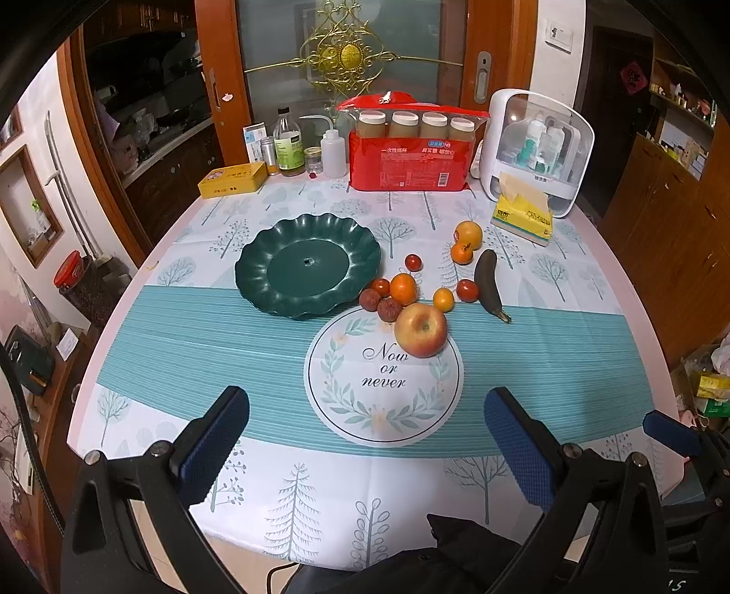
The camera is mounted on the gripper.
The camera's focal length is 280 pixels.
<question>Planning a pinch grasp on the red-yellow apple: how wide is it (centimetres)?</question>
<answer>6.6</answer>
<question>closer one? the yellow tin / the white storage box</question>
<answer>white storage box</answer>
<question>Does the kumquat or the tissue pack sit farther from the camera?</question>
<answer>tissue pack</answer>
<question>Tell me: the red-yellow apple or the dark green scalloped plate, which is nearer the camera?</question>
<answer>red-yellow apple</answer>
